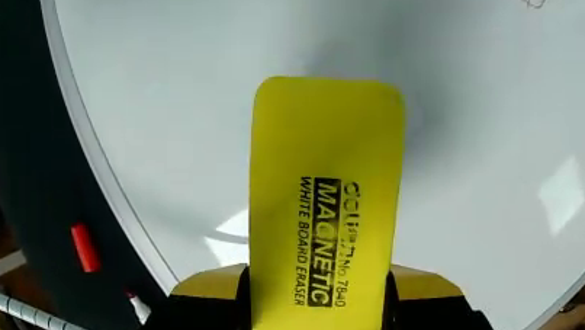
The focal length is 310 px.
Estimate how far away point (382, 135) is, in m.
0.090
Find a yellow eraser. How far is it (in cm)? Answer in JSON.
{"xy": [327, 135], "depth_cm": 8.9}
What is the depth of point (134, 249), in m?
0.182
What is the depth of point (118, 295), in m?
0.185
